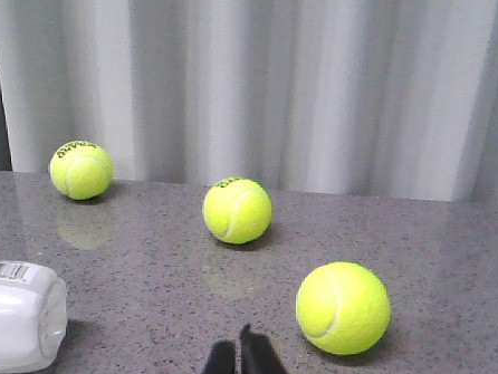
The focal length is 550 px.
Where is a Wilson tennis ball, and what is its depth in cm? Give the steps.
Location: (237, 204)
Opposite edges: (202, 211), (271, 211)
Apparent span = 271 - 202 = 69 px
Actual span ≈ 6.8 cm
Distance = focal length * actual span / apparent span = 550 * 6.8 / 69 = 54.2 cm
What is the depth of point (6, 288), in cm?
34.3
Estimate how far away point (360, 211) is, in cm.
64.7
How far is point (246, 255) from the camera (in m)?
0.537
